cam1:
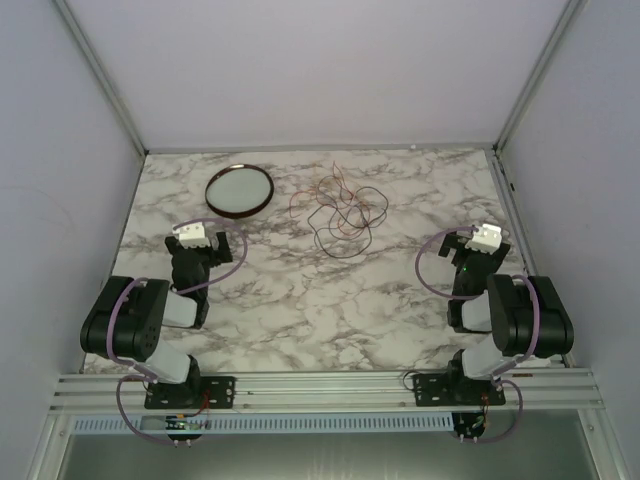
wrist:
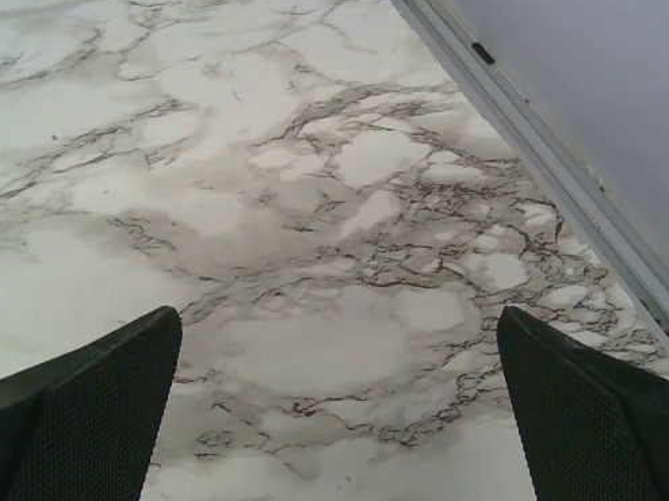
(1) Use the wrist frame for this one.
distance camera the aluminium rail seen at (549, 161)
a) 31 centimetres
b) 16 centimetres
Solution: a)
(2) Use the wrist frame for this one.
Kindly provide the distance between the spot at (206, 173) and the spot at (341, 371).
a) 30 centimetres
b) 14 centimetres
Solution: b)
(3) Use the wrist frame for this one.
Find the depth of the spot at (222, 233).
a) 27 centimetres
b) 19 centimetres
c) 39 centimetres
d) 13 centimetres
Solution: a)
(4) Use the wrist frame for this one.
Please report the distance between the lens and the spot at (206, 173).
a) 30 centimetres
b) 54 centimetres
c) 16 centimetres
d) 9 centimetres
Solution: a)
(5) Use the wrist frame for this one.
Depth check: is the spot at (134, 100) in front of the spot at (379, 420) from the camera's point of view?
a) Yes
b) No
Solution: b)
